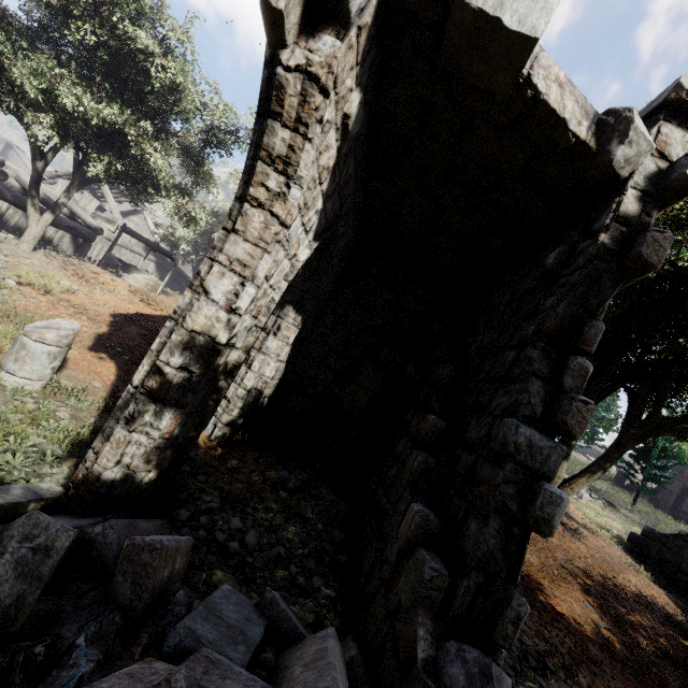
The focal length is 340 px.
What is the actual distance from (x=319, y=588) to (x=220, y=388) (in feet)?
8.24

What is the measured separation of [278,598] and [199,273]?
3.00 meters

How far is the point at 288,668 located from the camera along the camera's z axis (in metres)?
2.17

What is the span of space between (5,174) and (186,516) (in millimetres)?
15750

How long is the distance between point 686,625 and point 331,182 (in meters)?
12.8

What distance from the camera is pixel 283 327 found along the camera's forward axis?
607 cm

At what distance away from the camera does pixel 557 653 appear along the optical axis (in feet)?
15.5

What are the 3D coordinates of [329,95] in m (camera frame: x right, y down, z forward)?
(-0.12, -2.02, 2.79)

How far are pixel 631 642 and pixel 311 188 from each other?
29.8 feet

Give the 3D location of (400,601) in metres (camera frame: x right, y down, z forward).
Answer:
(0.46, 2.11, 2.82)

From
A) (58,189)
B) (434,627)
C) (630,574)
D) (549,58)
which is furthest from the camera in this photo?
(58,189)

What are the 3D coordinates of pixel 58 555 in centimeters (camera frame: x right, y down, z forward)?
(-153, 113, 184)

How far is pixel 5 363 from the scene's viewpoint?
173 inches

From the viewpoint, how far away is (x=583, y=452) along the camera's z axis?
65.8 meters

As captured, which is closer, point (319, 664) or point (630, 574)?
point (319, 664)

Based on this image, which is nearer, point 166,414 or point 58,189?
point 166,414

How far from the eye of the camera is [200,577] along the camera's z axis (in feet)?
10.6

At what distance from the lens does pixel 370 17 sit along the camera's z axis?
2.97 meters

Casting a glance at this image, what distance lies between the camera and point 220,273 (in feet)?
10.3

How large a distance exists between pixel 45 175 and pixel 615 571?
113 ft

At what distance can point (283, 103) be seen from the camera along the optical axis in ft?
8.84

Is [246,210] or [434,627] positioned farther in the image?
[246,210]

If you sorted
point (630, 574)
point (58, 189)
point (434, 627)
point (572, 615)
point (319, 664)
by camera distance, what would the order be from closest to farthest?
point (319, 664) → point (434, 627) → point (572, 615) → point (630, 574) → point (58, 189)
